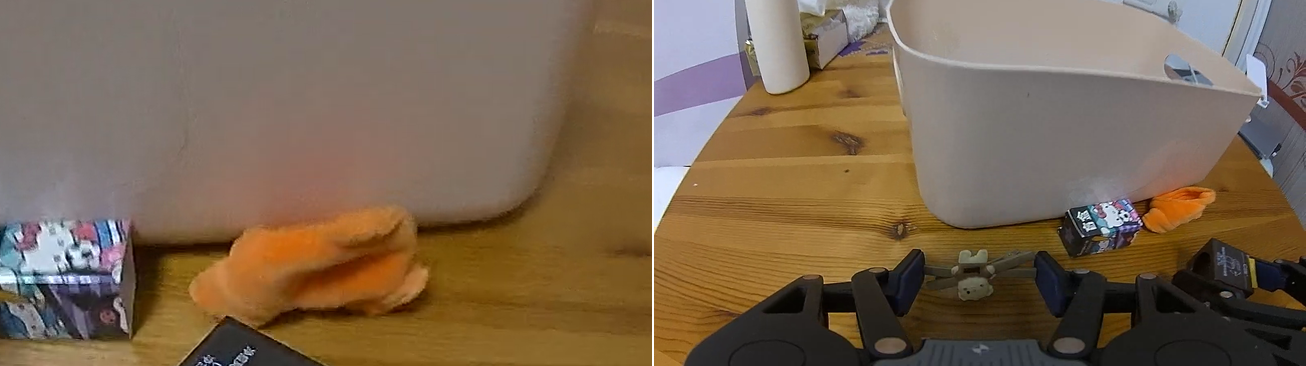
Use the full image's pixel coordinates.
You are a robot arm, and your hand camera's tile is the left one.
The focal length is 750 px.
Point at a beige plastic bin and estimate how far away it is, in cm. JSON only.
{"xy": [154, 19], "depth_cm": 16.8}
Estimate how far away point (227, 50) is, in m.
0.177
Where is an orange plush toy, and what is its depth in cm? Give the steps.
Location: (325, 275)
Edges: (191, 293), (418, 253)
Span in pixels = sqrt((418 - 191)**2 + (293 - 253)**2) = 230 px
True span ~ 6.7 cm
Distance = focal length * true span / span in pixels = 750 * 6.7 / 230 = 21.8 cm
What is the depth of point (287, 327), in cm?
21.3
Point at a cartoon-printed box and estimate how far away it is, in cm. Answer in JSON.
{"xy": [44, 277], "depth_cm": 19.4}
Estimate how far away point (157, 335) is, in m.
0.210
